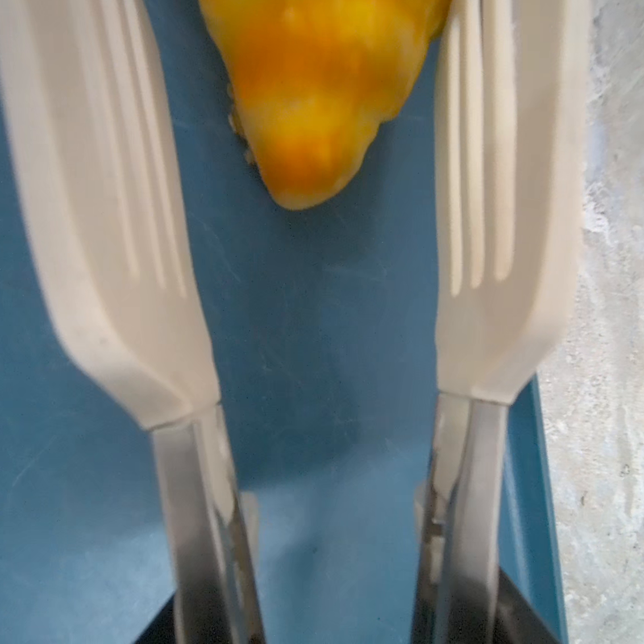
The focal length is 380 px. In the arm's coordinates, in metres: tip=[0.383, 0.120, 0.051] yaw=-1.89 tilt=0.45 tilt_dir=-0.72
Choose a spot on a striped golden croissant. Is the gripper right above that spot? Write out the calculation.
Striped golden croissant: pixel (322, 31)
Going straight down, the gripper lands at: (316, 492)
Error right in the image: about -0.005 m
Error up in the image: about 0.104 m
Image right, in the arm's axes = (cos(yaw), sin(yaw)) = (cos(-1.89), sin(-1.89)) = (-0.314, -0.949)
Image up, in the arm's axes = (-sin(yaw), cos(yaw)) = (0.949, -0.314)
Move = error right * image right + error up * image up = -0.005 * (-0.314, -0.949) + 0.104 * (0.949, -0.314) = (0.100, -0.028) m
Goal = tip + move = (0.383, 0.120) + (0.100, -0.028) = (0.483, 0.092) m
Distance to move = sqrt(0.100^2 + (-0.028)^2) = 0.104 m
Lined up (within 0.02 m)? 0.104 >= 0.02, so no
